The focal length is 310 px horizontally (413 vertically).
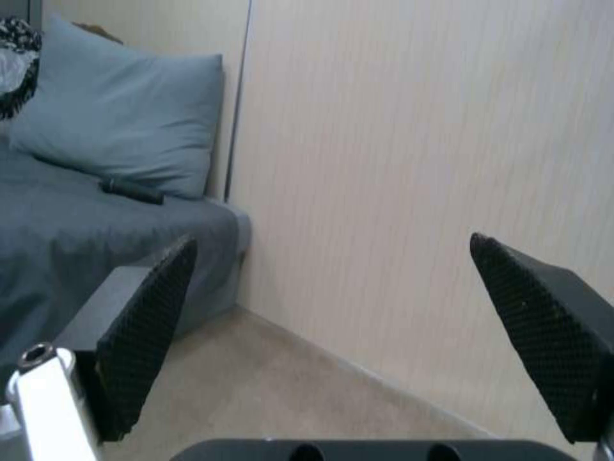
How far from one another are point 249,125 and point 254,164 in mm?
106

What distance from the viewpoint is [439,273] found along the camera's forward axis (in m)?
0.947

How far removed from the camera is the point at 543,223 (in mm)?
837

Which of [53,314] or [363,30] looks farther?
[363,30]

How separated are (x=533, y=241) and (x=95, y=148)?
133.3 centimetres

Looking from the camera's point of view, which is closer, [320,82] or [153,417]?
[153,417]

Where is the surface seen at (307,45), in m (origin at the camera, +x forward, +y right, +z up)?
(1.042, 0.000, 0.467)

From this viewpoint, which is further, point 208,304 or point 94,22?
point 94,22

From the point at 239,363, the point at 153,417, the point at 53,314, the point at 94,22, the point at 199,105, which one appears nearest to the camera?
the point at 53,314

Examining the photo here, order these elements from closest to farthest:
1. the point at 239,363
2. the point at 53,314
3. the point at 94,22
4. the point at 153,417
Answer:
the point at 53,314
the point at 153,417
the point at 239,363
the point at 94,22

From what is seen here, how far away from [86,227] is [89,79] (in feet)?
2.155

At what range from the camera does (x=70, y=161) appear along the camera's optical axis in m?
1.007

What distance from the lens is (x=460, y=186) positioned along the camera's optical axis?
0.906m

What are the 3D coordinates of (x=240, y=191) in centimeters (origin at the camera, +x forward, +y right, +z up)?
(118.6, -25.4, 11.6)

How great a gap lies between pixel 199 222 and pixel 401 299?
2.120ft

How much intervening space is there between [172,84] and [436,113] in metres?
0.888

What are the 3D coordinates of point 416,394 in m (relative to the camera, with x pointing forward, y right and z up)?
(1.006, 0.352, -0.392)

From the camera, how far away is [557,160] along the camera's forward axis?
0.812 m

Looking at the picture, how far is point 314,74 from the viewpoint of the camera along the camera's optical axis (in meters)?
1.041

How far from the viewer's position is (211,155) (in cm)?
122.1

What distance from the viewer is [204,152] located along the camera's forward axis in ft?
3.695

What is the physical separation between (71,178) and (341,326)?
0.903m

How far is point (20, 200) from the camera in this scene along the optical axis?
65.3 centimetres
